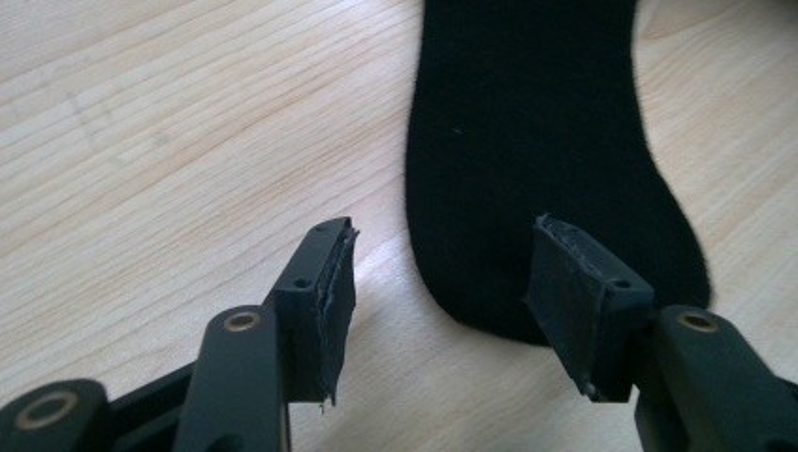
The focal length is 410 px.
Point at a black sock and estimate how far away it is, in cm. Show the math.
Position in the image: (527, 149)
Edge pixels: (407, 188), (644, 136)
Apparent size = √((644 - 407)² + (188 - 136)²) = 243 px
Physical size ≈ 8.9 cm
Distance from the camera = focal length × physical size / apparent size = 410 × 8.9 / 243 = 15.0 cm
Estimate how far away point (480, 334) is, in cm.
12.0
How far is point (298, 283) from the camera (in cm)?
7.0
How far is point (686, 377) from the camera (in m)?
0.05
